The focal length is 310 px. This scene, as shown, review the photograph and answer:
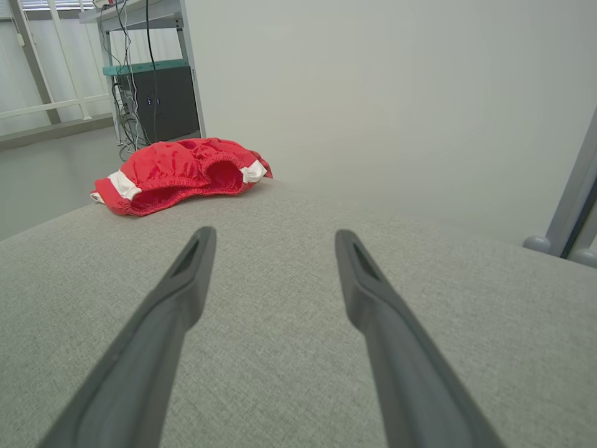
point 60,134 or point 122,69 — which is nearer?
point 122,69

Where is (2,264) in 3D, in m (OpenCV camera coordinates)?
(-0.347, 0.047, 0.324)

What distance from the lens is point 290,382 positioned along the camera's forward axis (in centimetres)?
19.1

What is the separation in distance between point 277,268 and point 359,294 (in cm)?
21.2

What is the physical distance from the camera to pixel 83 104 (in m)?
2.649

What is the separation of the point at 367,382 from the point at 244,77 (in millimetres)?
866

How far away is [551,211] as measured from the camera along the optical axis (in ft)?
1.753

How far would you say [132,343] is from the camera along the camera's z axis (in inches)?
2.44

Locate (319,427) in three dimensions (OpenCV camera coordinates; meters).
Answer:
(0.012, 0.113, 0.169)

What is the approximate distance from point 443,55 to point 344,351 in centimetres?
55.9

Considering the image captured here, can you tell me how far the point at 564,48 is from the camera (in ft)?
1.455

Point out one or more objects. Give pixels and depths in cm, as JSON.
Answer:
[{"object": "garment", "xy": [181, 174], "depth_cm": 43.3}]

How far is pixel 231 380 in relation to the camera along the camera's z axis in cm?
19.3

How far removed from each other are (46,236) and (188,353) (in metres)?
0.310

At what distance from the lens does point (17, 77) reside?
91.89 inches

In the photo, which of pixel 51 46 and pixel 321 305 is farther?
pixel 51 46

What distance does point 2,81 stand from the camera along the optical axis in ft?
7.493

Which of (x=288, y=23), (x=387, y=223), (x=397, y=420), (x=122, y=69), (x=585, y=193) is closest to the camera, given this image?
(x=397, y=420)
